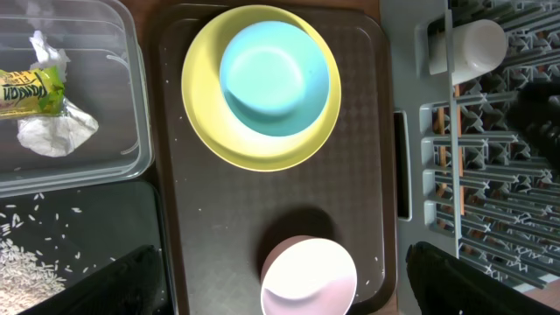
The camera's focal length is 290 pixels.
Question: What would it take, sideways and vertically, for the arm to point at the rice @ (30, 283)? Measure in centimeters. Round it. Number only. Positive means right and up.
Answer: -25, -16

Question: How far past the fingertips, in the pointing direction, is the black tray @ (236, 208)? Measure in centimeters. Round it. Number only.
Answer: 21

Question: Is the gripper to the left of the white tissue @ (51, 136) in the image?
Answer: No

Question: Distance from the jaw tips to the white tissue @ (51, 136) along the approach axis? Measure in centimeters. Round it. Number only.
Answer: 16

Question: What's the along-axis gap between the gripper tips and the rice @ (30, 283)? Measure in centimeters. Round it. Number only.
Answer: 13

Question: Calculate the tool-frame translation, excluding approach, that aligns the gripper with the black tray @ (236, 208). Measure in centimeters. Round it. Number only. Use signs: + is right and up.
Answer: -5, -13

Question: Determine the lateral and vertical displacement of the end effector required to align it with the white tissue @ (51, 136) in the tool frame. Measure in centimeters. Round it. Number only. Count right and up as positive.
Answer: -21, -2

